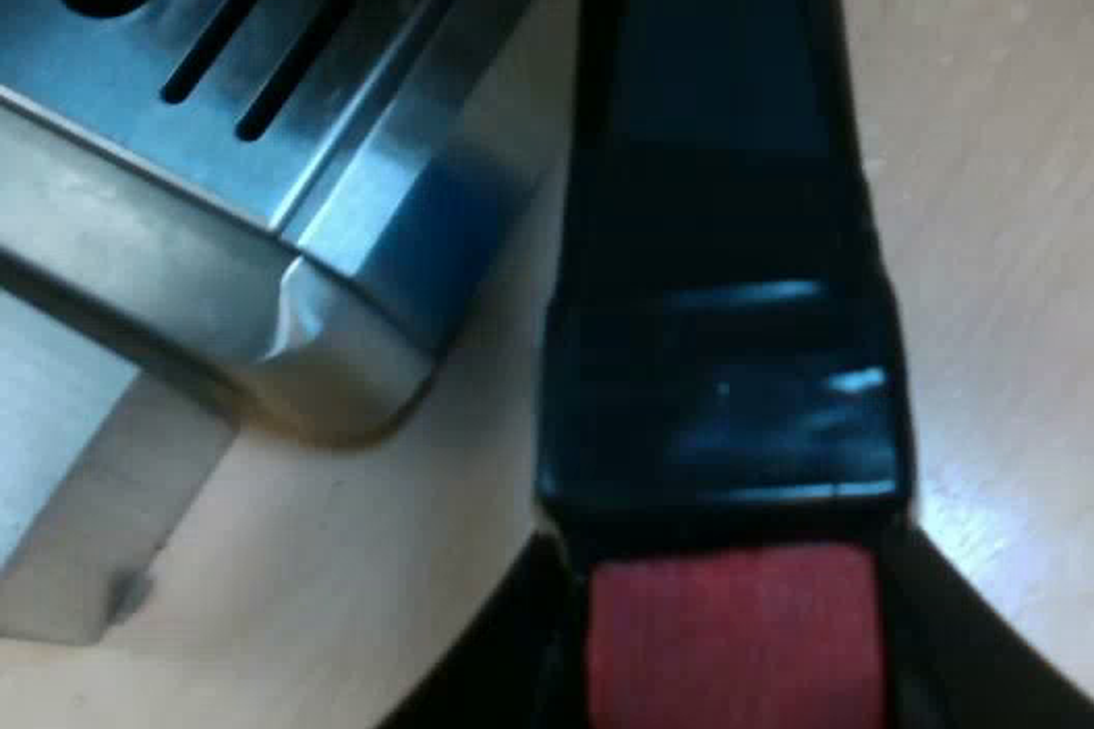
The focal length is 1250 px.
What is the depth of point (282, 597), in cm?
25.4
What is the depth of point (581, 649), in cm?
8.8
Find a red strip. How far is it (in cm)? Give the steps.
Position in the image: (734, 665)
Endpoints: (587, 662), (883, 662)
Size in the image = 883 - 587 = 296 px
Real size ≈ 2.0 cm
Distance from the camera = focal length × real size / size in the image = 1250 × 2.0 / 296 = 8.4 cm
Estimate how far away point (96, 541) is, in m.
0.23
